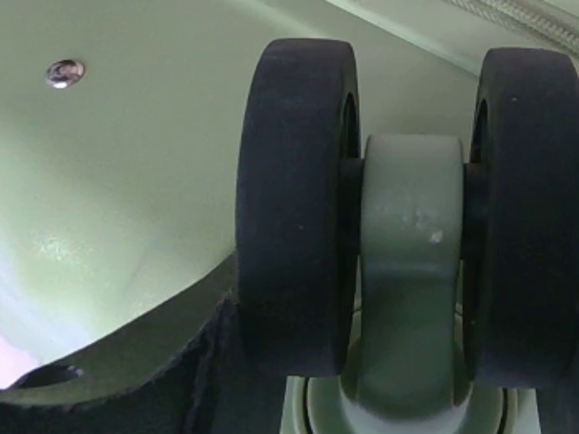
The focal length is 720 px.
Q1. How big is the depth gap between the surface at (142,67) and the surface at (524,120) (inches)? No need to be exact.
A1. 4 inches

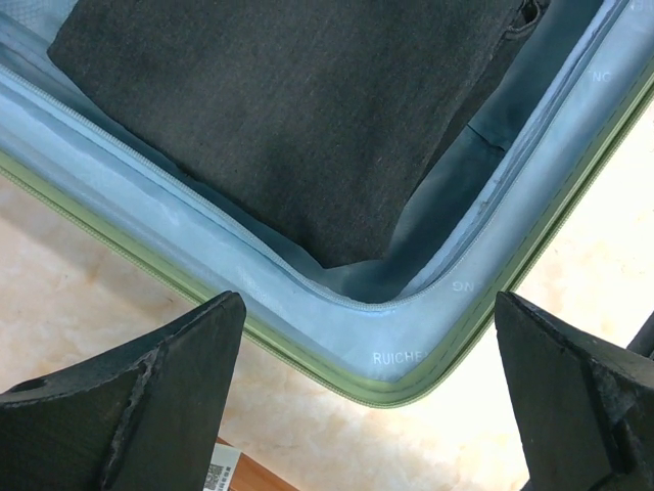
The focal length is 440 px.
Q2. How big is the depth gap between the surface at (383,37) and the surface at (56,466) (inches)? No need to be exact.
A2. 7 inches

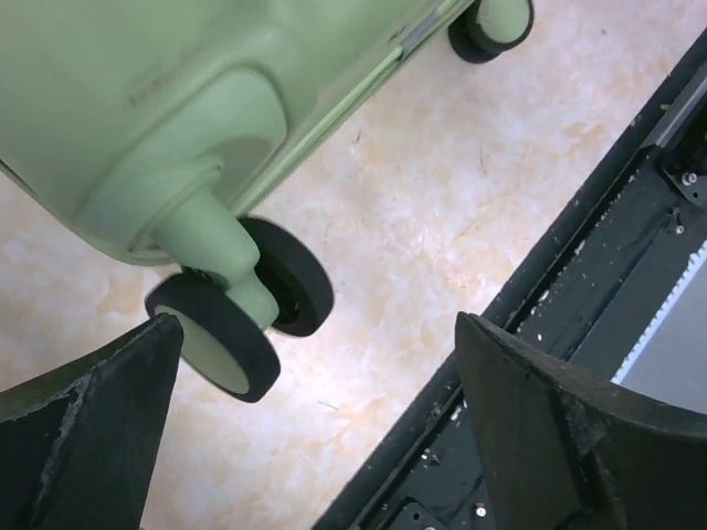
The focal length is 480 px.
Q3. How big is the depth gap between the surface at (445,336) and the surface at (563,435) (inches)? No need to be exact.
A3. 14 inches

